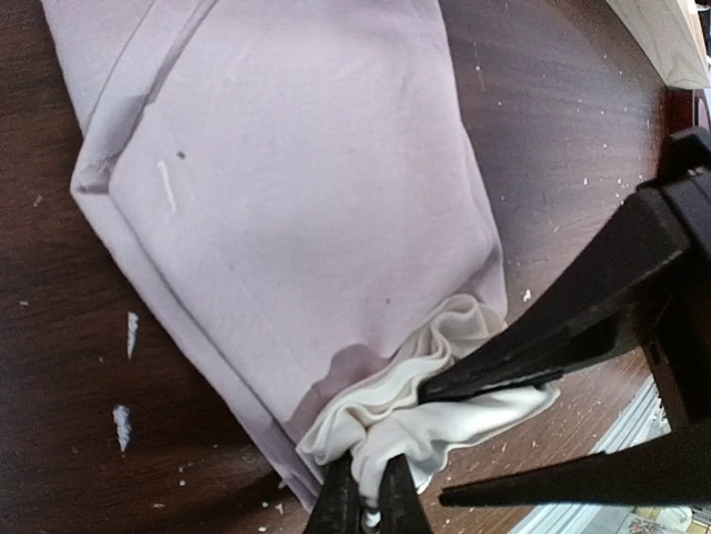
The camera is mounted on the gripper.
How far does the surface at (560, 111) lie from the point of view of this shot?
0.141 m
How far does the surface at (440, 316) lie from the point of view of this shot?
0.101 m
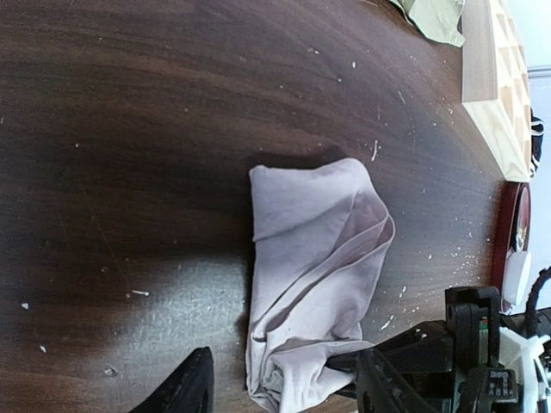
How far does the surface at (269, 393) lie from the point of view of this shot?
0.147 m
How far does the surface at (131, 357) lie from the point of view of this shot?
0.118 m
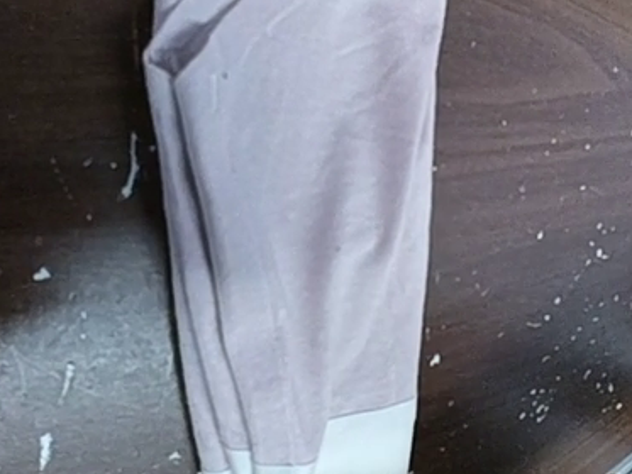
How far does the surface at (244, 75) lie from the point of view of this shot?
0.133 m
How far does the surface at (504, 166) lie from the point of view of this shot?
0.210 m
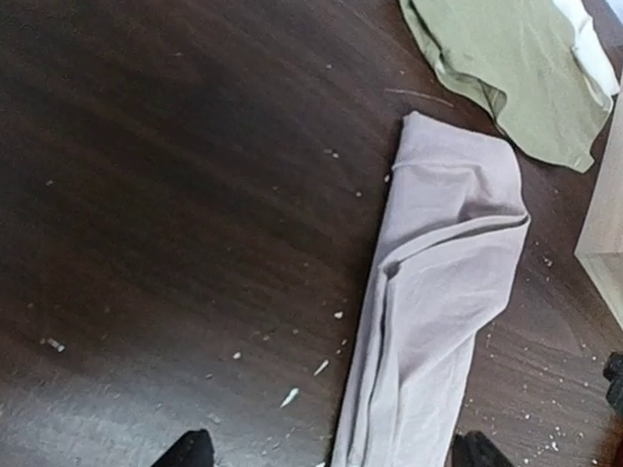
How far does the surface at (436, 0) lie from the point of view of this shot?
0.244 m
How far does the surface at (217, 26) lie from the point of view of this shot?
0.204 m
